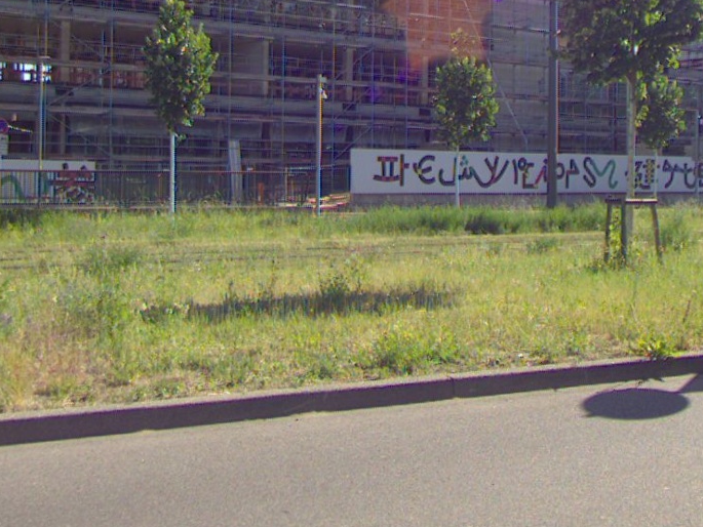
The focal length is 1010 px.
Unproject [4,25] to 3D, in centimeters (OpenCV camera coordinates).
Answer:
(-1486, -975, 4170)

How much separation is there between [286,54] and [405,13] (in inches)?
377

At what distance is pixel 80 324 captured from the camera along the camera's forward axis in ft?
25.9

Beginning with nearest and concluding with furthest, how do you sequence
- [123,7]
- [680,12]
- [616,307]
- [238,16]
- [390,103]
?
[616,307] < [680,12] < [123,7] < [238,16] < [390,103]

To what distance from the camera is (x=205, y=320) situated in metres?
8.47

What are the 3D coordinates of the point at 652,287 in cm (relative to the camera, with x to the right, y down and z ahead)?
(319, 23, 1108)

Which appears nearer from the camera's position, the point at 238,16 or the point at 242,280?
the point at 242,280

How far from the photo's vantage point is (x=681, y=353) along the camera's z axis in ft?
24.5

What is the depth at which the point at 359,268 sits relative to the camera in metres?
14.2

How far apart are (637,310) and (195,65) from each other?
1923 centimetres

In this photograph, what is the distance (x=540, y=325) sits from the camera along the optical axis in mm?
8055

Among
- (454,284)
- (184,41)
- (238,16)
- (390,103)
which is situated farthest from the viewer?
(390,103)

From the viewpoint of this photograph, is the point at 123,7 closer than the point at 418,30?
Yes

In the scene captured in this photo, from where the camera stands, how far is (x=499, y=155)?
52.5m

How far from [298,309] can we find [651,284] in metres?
4.21

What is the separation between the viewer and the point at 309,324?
25.8 ft

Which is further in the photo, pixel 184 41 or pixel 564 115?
pixel 564 115

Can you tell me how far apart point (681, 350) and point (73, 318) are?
183 inches

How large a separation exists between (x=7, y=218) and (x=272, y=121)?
30144 mm

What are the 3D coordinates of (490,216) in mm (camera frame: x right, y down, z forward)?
(3714, -1250, 27507)

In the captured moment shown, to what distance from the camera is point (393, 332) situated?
7069 mm

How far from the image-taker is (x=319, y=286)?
10.5 m

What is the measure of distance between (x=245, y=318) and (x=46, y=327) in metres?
1.59
